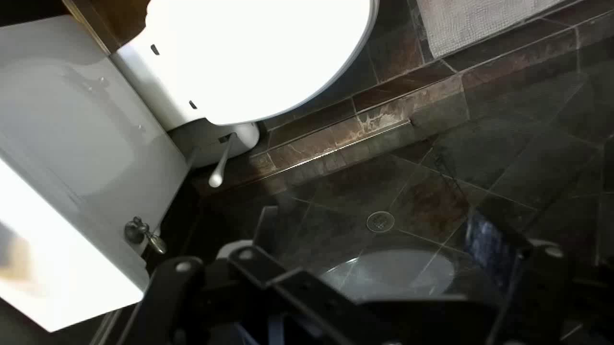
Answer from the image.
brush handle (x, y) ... 220,167
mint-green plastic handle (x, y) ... not in view
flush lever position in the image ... 155,244
